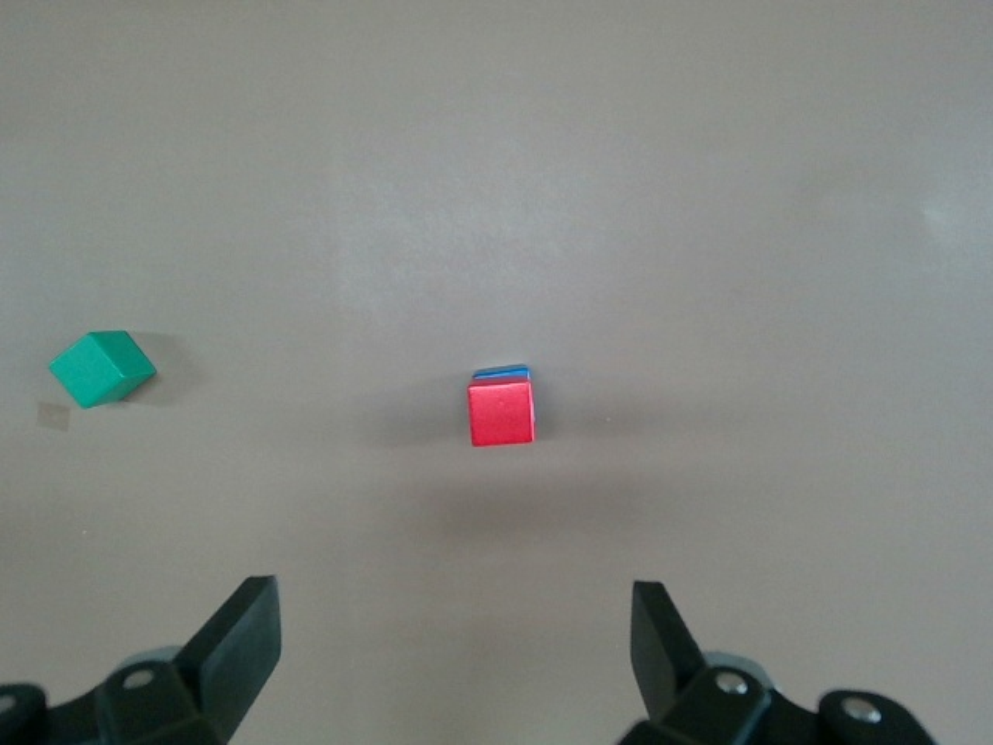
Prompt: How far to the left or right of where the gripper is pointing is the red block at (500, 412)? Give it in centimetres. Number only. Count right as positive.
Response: 1.3

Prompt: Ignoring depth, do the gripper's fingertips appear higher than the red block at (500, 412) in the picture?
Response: no

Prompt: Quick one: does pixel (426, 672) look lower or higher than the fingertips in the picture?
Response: lower

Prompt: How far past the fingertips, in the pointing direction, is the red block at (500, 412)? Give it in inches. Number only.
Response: 12.0

